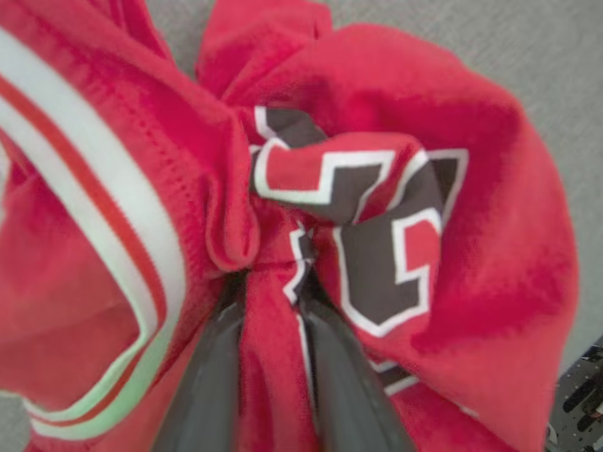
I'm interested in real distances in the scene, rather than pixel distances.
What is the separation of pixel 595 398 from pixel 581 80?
2.412 feet

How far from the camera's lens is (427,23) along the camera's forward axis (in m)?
0.118

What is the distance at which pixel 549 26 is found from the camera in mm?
126

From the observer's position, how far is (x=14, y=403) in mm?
116

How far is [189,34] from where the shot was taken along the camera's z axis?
10.3 centimetres

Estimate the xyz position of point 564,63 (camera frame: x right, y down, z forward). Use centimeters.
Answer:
(10.9, -6.8, 13.0)

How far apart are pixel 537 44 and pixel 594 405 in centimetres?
76.6

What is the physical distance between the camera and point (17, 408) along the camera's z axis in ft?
0.382

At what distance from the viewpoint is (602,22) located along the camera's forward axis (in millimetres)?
131

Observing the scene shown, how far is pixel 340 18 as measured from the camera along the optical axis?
114mm

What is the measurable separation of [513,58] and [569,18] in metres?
0.033

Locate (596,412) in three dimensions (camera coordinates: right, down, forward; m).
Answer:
(0.552, 0.350, 0.591)

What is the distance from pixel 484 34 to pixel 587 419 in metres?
0.807

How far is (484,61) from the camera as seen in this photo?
0.123m

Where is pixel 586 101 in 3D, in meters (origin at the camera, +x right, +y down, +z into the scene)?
(0.122, -0.053, 0.135)

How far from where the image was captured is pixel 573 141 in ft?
0.447
